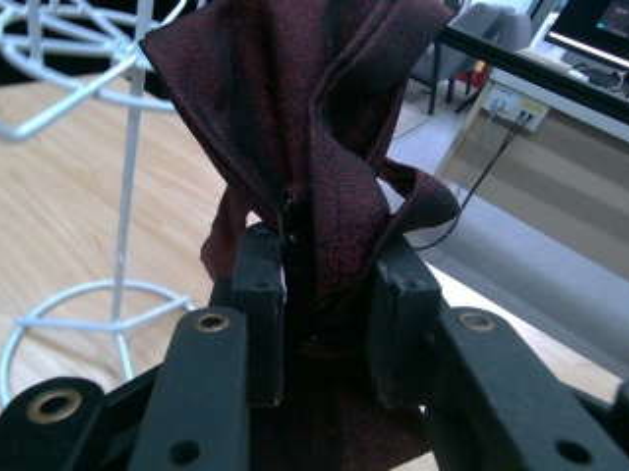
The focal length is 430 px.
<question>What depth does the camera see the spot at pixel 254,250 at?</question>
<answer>9.0 centimeters</answer>
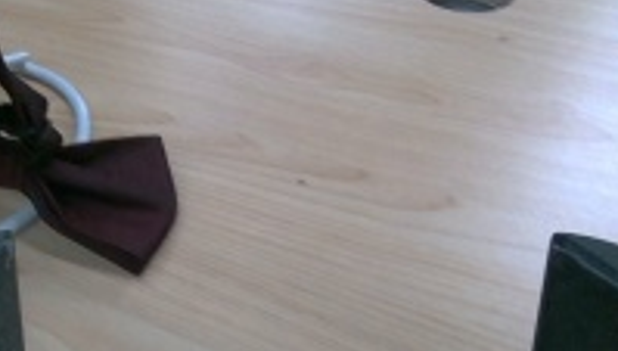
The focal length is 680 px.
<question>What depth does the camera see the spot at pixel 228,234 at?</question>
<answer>23.2 centimeters</answer>
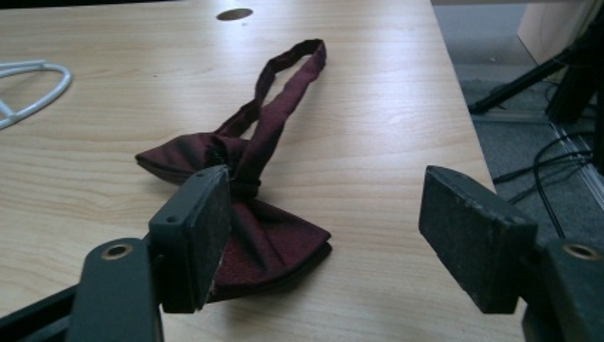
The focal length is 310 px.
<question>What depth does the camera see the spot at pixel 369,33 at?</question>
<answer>31.2 centimeters</answer>
